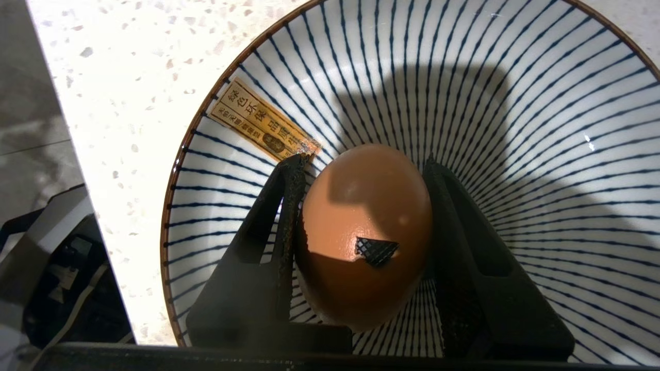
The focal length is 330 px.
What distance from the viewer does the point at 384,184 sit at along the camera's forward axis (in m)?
0.097

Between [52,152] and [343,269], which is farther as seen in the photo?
[52,152]

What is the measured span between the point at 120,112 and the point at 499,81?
0.142 meters

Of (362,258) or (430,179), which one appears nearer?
(362,258)

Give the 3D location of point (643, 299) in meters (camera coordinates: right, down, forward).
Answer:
(0.111, 0.041, 0.118)

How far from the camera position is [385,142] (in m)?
0.129

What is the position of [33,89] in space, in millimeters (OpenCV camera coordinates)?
(-828, -265, 915)

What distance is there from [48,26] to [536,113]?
0.183 metres

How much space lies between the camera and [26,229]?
2.305ft

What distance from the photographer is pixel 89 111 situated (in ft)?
0.425

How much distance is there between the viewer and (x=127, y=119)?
0.130m

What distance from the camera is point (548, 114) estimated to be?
117mm

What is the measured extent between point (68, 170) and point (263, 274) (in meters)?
1.127

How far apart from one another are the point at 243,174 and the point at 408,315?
8.5 cm

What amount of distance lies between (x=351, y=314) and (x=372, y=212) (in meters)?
0.031

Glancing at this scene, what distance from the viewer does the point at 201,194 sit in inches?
4.38

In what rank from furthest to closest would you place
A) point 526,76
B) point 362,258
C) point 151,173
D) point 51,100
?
1. point 51,100
2. point 151,173
3. point 526,76
4. point 362,258

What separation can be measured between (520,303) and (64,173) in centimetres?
117.7

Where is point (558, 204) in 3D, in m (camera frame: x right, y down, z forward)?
(0.086, 0.007, 0.126)

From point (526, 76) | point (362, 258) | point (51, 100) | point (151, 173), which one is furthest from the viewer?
point (51, 100)

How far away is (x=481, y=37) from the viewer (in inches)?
4.27

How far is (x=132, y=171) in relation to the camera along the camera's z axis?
133mm
